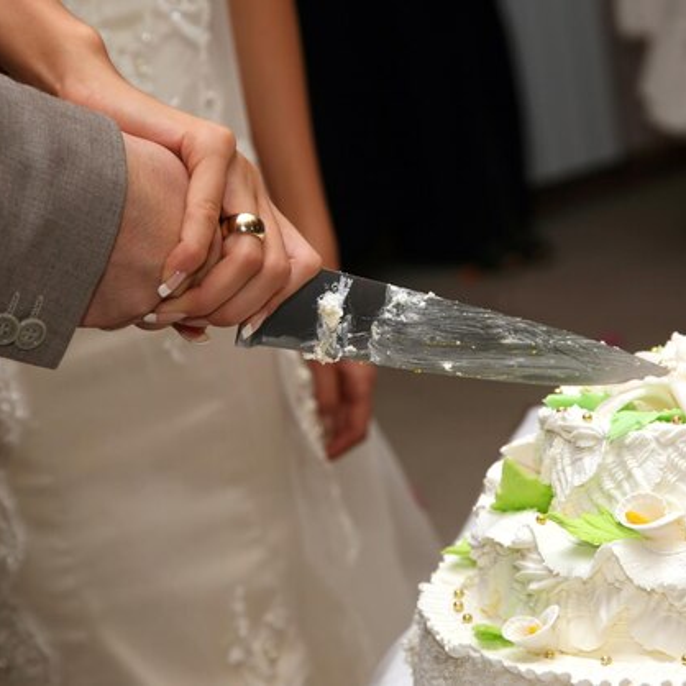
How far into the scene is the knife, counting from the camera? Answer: Approximately 1.148 m.
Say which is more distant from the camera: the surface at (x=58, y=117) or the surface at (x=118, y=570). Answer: The surface at (x=118, y=570).
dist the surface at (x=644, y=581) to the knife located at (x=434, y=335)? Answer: Approximately 0.170 m.
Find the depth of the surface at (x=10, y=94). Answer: Approximately 1.101 m.
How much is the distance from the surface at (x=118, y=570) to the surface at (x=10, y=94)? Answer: Approximately 0.448 m.
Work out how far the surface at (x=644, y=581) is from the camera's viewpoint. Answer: Approximately 1.052 m.
